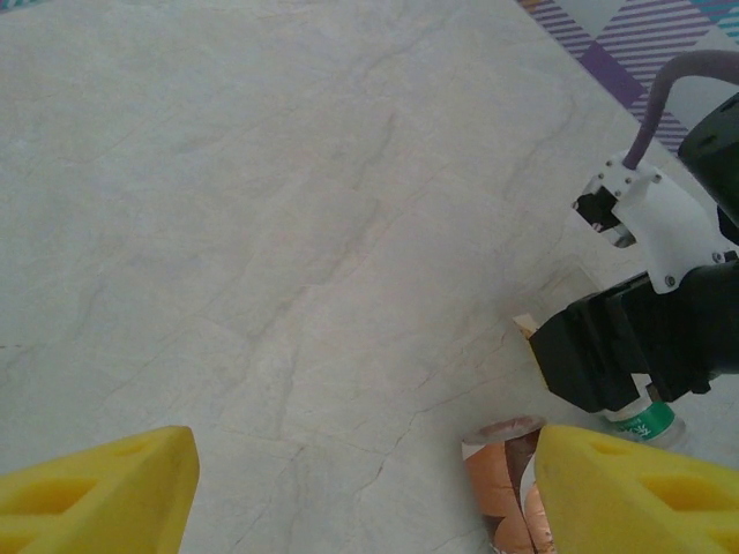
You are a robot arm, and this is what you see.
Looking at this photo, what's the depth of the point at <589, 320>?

24.9 cm

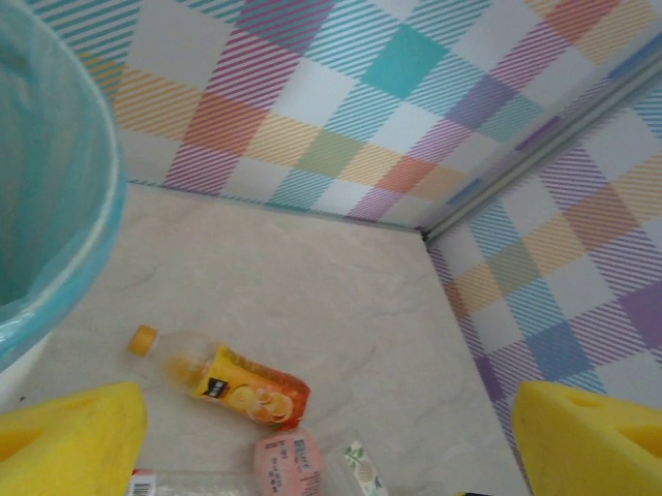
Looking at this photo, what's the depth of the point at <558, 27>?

53.7 cm

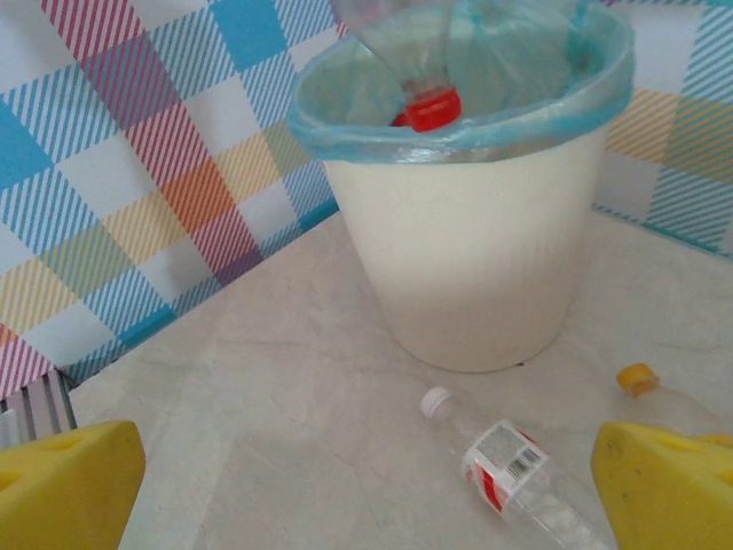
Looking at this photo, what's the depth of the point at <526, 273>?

37.6 cm

